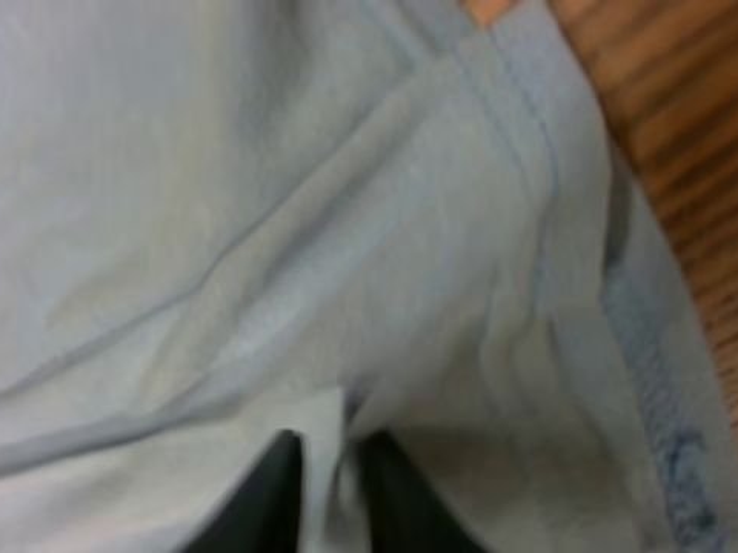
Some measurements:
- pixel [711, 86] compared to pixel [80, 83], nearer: Pixel [711, 86]
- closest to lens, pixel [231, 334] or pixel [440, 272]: Pixel [440, 272]
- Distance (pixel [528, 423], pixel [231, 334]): 3 inches
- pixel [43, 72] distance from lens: 5 inches
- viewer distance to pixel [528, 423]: 4 inches
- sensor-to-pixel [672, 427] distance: 4 inches
